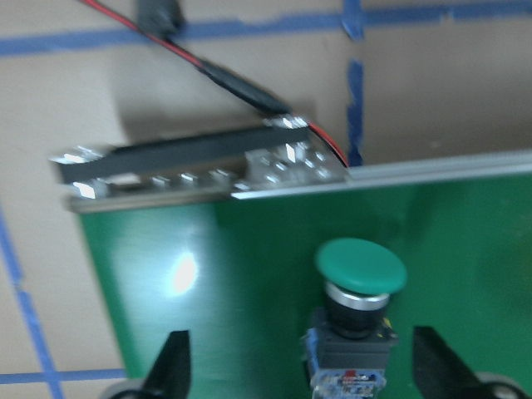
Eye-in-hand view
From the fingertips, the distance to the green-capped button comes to 5 cm.
